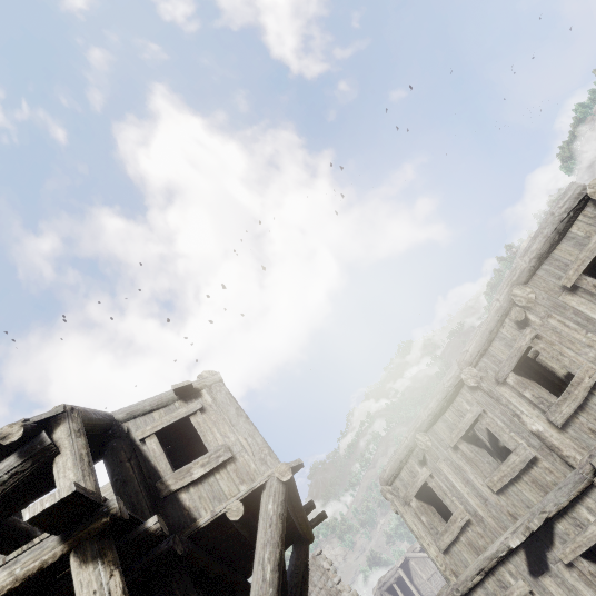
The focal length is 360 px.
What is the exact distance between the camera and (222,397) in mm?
7668

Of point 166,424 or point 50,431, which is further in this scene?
point 166,424

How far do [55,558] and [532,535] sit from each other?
325 inches

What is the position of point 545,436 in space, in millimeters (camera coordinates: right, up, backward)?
(4904, -2751, -6799)

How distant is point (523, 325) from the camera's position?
712 centimetres

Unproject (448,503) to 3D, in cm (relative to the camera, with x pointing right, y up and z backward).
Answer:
(368, -500, -844)

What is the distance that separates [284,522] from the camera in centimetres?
595

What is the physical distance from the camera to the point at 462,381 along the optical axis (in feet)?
26.8

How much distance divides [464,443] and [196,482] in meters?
5.97

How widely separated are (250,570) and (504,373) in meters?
7.84

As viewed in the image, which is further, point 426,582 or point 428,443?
point 426,582

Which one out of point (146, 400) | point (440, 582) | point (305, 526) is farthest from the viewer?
point (440, 582)

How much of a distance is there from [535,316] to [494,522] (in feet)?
15.3

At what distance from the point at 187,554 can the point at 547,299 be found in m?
7.83

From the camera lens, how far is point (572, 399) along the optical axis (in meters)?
6.42

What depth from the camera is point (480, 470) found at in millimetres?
7869

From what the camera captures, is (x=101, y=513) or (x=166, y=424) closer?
(x=101, y=513)

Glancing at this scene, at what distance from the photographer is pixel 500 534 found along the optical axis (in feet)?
24.6

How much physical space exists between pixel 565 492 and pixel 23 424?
8.94 meters

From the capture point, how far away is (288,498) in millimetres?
6891

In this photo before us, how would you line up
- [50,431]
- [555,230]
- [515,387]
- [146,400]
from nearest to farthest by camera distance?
[50,431]
[555,230]
[515,387]
[146,400]

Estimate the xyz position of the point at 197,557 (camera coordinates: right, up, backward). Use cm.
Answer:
(-167, -437, -599)

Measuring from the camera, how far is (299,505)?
7350 mm
